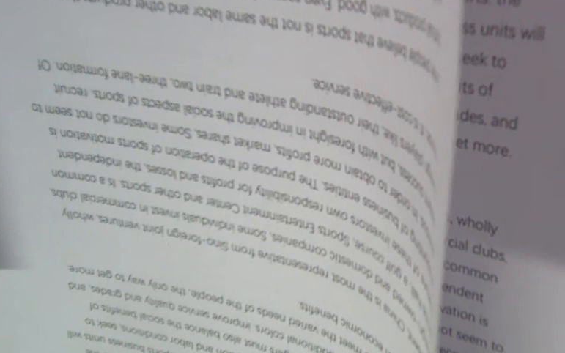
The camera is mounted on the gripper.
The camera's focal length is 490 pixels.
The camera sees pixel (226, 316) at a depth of 17.2 centimetres.
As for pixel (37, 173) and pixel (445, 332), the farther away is pixel (37, 173).
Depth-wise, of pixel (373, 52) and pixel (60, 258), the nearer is pixel (373, 52).
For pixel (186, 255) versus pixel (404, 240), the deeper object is pixel (186, 255).
